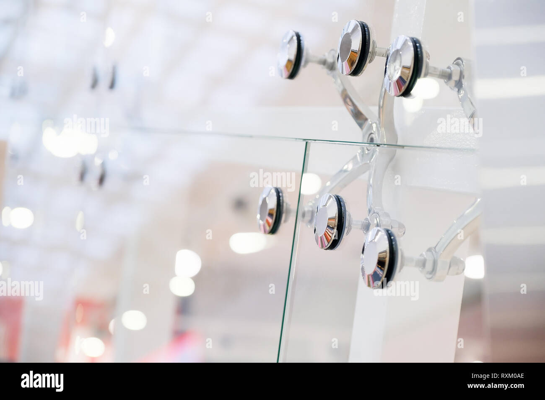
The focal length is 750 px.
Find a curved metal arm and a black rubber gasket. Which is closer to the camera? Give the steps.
Curved metal arm: at (348, 92), depth ≈ 92.0 cm
Black rubber gasket: at (415, 67), depth ≈ 72.3 cm
Depths: 72.3 < 92.0
Closer: black rubber gasket
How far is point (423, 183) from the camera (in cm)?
88.0
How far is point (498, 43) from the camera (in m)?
0.672
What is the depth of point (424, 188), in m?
0.885
